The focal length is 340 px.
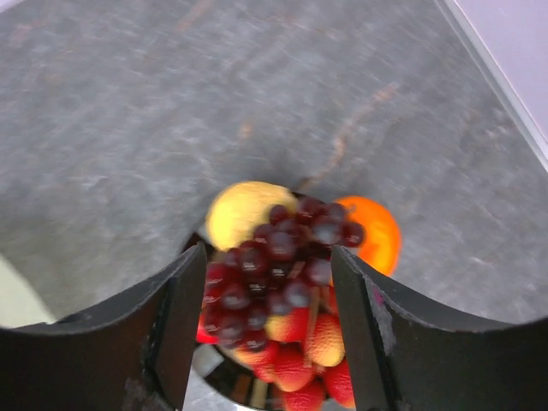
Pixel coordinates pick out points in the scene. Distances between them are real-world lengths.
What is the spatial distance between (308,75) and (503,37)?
22.9cm

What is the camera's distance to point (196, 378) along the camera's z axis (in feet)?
1.212

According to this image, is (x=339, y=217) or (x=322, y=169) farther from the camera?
(x=322, y=169)

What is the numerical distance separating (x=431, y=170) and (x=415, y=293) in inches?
12.25

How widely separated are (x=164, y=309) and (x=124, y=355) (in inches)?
0.96

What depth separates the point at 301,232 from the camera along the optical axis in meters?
0.248

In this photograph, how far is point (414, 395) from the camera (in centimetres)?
6.6

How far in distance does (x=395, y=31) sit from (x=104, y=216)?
0.414 metres

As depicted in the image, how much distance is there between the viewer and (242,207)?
0.975 ft

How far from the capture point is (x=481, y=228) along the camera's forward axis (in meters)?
0.350

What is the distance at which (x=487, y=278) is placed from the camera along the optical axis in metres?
0.343

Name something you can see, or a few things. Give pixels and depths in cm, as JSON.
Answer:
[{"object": "lemon", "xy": [240, 210], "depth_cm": 29.8}]

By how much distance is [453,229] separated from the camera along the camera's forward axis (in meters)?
0.353

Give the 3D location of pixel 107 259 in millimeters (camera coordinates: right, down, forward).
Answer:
(-200, 65, 403)

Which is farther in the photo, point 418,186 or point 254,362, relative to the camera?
point 418,186

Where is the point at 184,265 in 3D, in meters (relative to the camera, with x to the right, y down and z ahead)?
(-0.030, 0.020, 0.115)

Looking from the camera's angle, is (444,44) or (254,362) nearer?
(254,362)

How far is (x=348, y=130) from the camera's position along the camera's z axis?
38.2 centimetres
